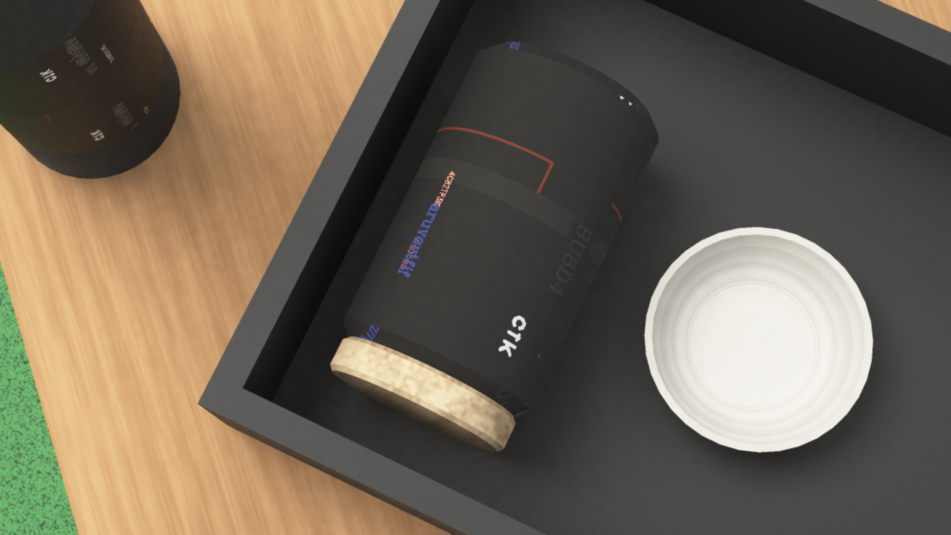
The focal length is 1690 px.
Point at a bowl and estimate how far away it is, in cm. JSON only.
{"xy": [758, 339], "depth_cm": 71.5}
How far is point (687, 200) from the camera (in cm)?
73.1
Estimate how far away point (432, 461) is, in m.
0.71
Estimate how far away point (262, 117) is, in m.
0.74
